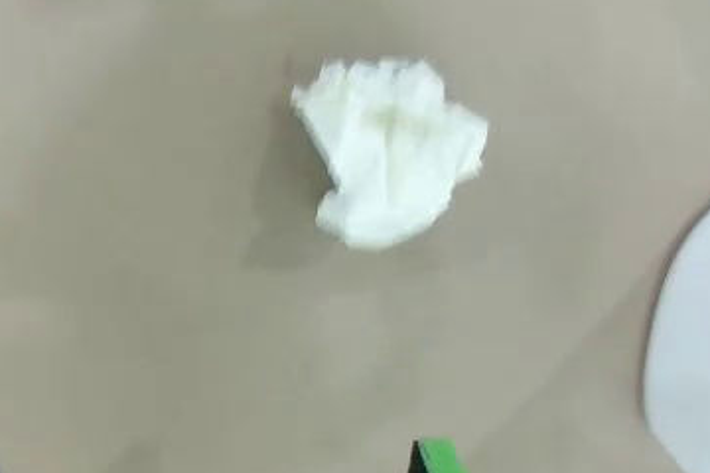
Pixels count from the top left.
**How far back from the lens is the paper near column 395, row 144, in mm?**
188 millimetres

**From this photo, how wide is the paper near column 395, row 144, in mm?**
45 millimetres

